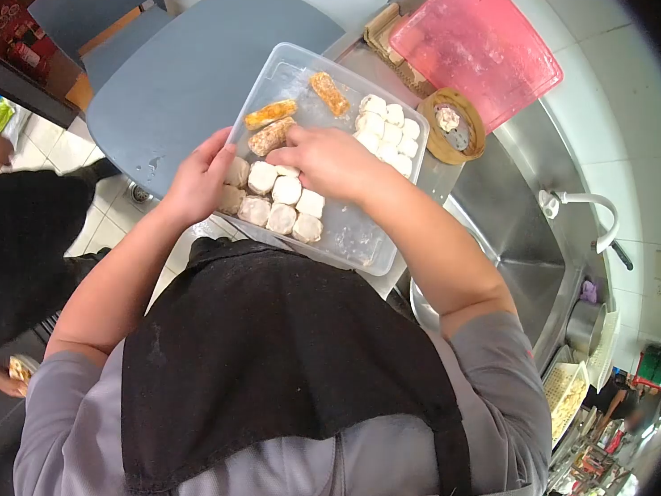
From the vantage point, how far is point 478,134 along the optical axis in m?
0.484

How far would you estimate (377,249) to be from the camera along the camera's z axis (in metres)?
0.463

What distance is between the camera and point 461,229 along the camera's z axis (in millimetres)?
292

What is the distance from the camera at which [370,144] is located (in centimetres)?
42.1

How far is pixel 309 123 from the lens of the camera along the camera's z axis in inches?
16.18

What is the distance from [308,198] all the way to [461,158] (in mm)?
297

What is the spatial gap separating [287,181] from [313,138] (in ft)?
0.261

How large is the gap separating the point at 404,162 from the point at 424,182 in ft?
0.257

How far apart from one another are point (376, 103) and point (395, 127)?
5.1 cm

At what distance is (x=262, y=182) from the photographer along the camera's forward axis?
0.355 metres

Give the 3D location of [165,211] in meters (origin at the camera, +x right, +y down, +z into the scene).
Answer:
(-0.184, -0.044, 0.269)

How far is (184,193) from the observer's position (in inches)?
10.89

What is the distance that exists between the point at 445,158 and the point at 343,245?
0.260 meters

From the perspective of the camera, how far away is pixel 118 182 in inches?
36.83

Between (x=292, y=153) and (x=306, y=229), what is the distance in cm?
11.0

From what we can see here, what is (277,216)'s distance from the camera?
0.371 m

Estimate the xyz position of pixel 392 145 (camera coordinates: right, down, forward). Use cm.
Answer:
(10.8, -17.1, 43.4)

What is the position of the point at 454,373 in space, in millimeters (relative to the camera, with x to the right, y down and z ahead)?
(104, 98, 190)
